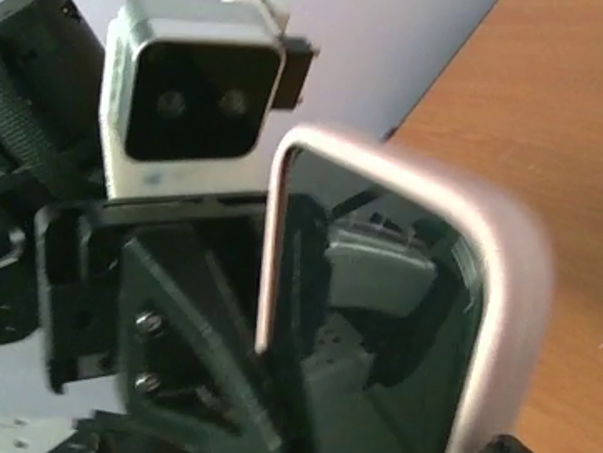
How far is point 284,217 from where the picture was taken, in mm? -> 147
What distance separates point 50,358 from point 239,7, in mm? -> 123
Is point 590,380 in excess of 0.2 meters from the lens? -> yes
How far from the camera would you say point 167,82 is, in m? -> 0.171
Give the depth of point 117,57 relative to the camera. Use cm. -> 17.4
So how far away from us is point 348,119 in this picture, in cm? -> 76.3
